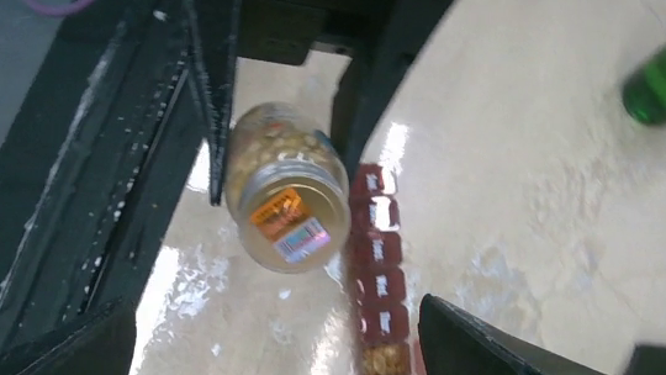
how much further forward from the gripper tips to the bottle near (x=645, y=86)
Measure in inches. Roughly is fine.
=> 11 in more.
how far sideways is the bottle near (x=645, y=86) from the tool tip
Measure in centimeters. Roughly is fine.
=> 31 cm to the right.
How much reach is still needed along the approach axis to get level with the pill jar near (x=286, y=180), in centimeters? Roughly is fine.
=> The pill jar near (x=286, y=180) is 4 cm ahead.
